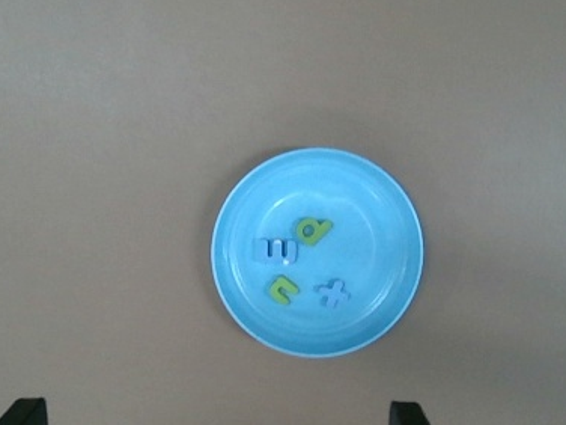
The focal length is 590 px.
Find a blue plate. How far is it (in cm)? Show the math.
Location: (318, 241)
Opposite edges: (211, 252), (422, 252)
Apparent span = 422 - 211 = 211 px
Real span ~ 20.0 cm
Distance = focal length * real span / apparent span = 590 * 20.0 / 211 = 55.9 cm
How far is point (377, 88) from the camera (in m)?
0.56
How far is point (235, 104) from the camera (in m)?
0.56
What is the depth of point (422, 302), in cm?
58.3
